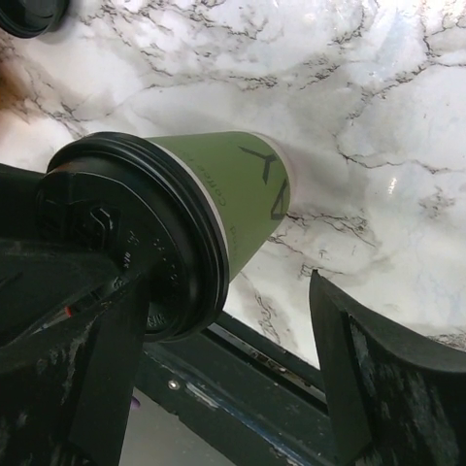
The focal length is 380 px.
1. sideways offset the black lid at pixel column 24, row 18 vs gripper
Left: 0.162 m
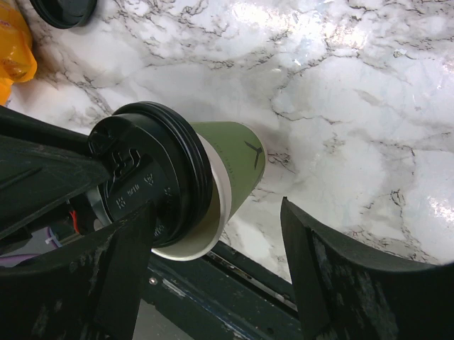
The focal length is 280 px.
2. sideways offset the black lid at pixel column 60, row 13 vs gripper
Left: 0.180 m
